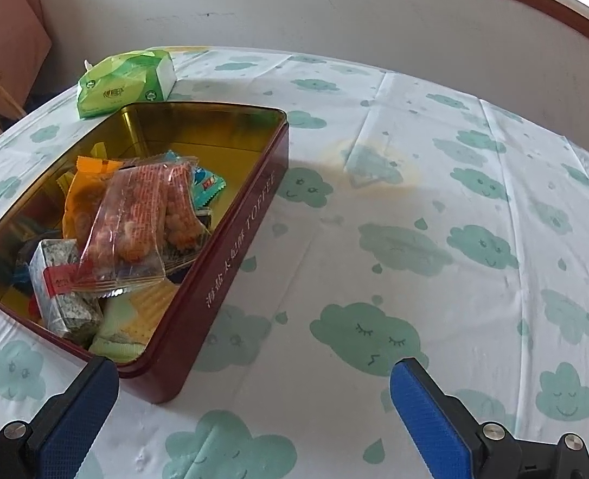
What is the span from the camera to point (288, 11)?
3.428 feet

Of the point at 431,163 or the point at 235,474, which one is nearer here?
the point at 235,474

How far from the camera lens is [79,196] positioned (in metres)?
0.187

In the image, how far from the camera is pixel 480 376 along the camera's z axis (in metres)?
0.169

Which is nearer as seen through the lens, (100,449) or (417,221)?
(100,449)

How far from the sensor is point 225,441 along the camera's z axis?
0.143 metres

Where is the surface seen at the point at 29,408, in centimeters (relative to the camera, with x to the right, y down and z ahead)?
(-16.0, 10.2, 13.6)

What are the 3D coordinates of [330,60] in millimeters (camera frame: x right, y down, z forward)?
(71, -318, 535)

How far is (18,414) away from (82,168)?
0.555ft

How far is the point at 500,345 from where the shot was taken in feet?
0.598

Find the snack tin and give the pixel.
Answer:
(247, 221)

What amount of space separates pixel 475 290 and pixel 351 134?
20.5 centimetres

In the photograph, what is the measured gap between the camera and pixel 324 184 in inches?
11.04

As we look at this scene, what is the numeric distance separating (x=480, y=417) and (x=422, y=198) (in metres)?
0.183

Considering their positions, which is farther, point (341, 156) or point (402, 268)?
point (341, 156)

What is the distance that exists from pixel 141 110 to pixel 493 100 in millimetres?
1139

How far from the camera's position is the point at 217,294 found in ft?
0.609

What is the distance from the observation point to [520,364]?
0.172 metres
